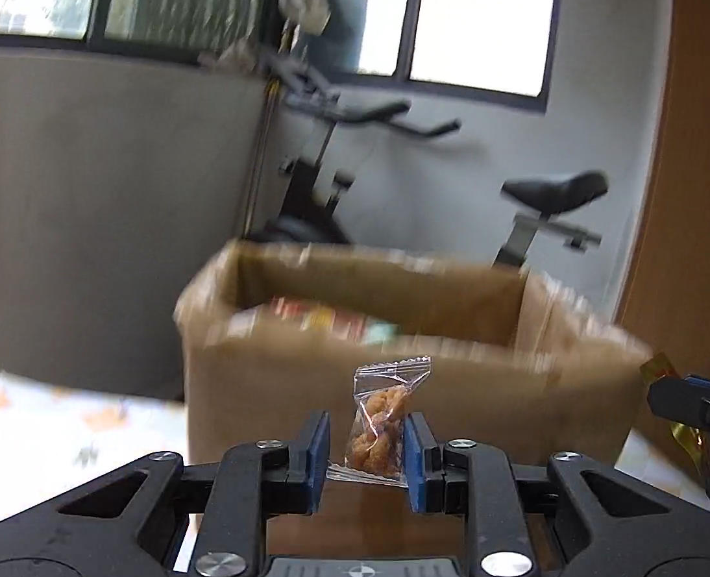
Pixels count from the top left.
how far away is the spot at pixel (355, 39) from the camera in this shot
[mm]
It's roughly 1452 mm from the lens.
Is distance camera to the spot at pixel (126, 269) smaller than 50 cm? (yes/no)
No
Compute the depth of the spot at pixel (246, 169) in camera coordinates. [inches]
The spot at pixel (246, 169) sits about 54.0 in away.
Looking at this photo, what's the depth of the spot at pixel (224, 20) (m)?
Its depth is about 1.388 m.
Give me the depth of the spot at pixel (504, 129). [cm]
Close to 121.6 cm.
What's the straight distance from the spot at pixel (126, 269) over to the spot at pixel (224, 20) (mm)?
That's roughly 887 mm.
